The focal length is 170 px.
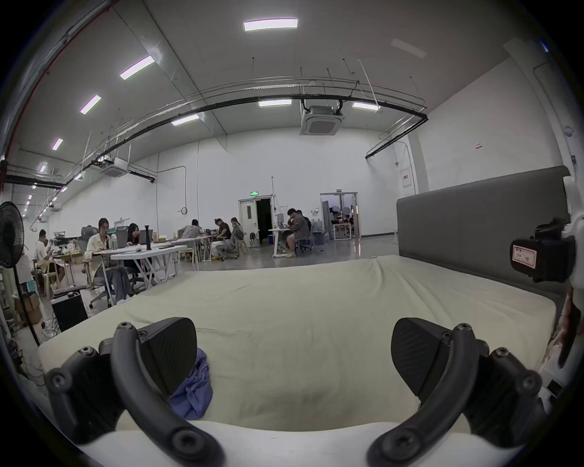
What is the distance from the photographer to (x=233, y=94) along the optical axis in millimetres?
4184

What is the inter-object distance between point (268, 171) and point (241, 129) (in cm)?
246.4

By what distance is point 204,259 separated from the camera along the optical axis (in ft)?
15.501

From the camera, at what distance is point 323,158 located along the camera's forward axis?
7195 millimetres

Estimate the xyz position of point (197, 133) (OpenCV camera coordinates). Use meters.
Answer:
(-4.258, -4.547, 6.198)

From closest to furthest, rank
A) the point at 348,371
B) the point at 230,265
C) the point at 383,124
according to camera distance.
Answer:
the point at 348,371
the point at 230,265
the point at 383,124

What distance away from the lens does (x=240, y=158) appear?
23.091 feet

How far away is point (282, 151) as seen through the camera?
280.12 inches

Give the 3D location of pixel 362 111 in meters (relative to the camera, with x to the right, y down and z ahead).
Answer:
(2.923, -5.108, 5.645)

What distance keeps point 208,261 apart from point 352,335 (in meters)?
4.905

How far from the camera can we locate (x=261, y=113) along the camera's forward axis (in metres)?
5.789

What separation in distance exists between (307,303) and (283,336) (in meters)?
0.243

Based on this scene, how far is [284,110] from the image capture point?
5729 mm

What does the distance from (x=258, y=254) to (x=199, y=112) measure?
4.354 meters

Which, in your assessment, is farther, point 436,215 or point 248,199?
point 248,199

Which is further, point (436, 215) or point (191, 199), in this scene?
point (191, 199)

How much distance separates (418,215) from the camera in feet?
3.584

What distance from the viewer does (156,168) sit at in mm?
6767

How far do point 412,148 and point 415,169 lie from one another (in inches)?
40.70

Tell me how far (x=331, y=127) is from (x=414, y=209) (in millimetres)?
3781

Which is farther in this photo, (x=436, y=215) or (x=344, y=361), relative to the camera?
(x=436, y=215)

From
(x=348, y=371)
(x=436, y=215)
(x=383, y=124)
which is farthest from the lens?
(x=383, y=124)

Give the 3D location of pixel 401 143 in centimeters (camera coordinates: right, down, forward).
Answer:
(523.1, -434.1, 646.4)
